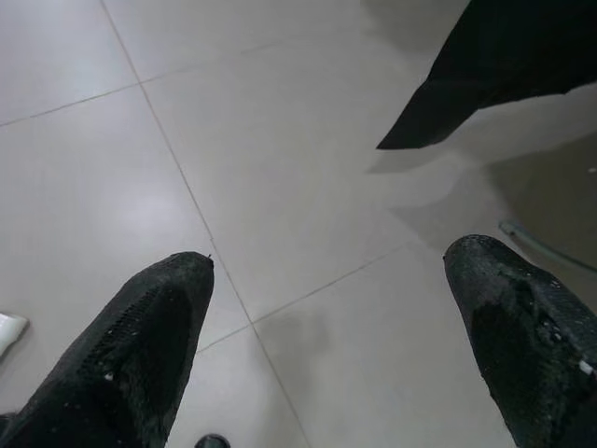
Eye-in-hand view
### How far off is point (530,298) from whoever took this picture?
Roughly 6.8cm.

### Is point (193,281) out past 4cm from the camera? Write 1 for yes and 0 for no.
1

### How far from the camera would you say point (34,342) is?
Depth: 62.6cm.

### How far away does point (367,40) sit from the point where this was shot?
Point (367,40) sits about 92.9cm away.

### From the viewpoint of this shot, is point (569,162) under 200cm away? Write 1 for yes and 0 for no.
1

